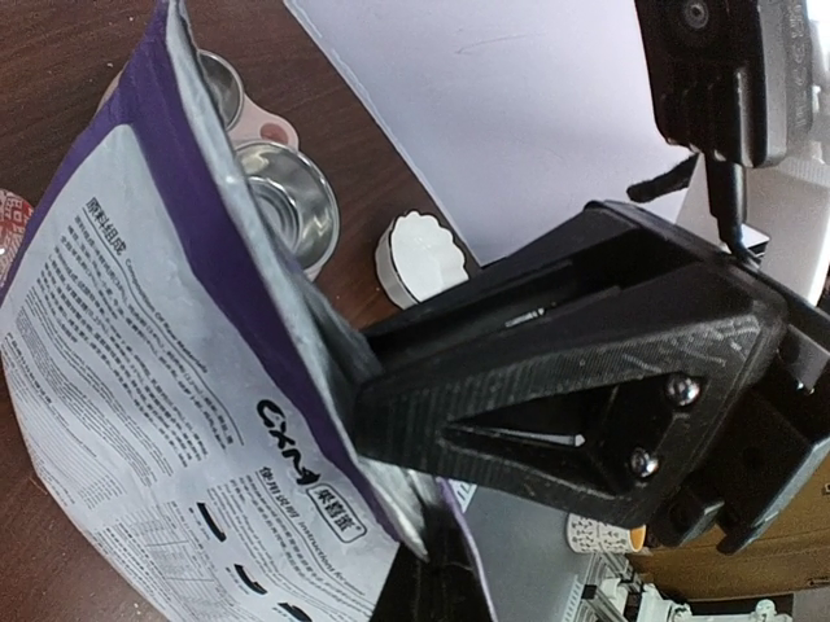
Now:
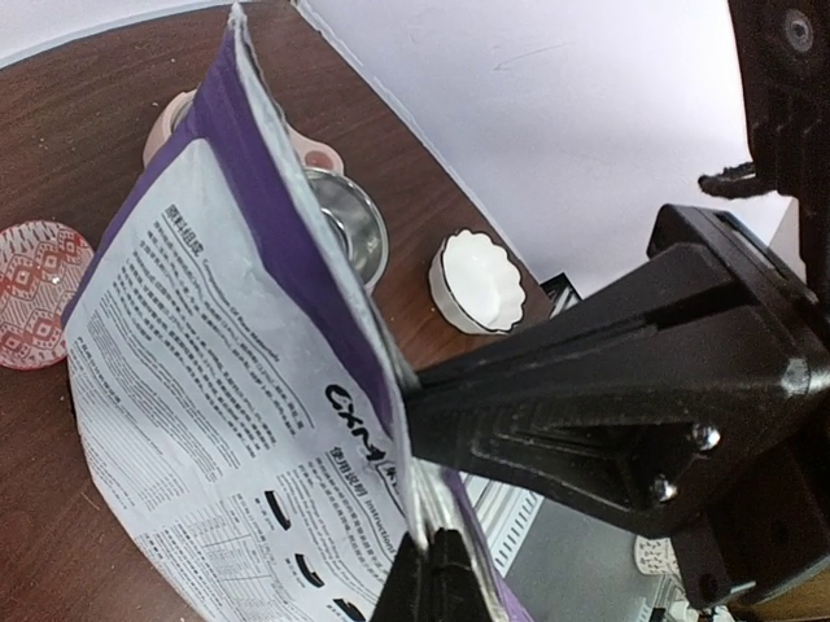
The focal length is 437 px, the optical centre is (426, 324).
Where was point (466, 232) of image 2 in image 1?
[414, 213]
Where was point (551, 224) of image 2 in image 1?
[497, 209]
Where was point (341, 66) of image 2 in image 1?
[301, 37]
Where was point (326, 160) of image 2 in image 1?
[281, 133]
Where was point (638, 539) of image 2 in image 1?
[572, 519]
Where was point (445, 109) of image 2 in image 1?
[401, 88]
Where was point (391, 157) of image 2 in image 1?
[343, 133]
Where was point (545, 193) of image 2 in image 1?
[493, 178]
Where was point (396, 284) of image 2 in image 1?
[343, 262]
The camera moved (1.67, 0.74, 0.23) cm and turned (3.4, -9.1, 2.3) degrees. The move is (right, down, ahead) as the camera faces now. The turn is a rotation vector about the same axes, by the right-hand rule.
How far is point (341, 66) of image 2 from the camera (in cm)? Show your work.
In image 1: (301, 37)
Lens distortion: too large to triangulate
Estimated depth ≈ 58.9 cm
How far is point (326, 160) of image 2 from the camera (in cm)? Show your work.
In image 1: (281, 133)
Lens distortion: too large to triangulate
Estimated depth ≈ 44.2 cm
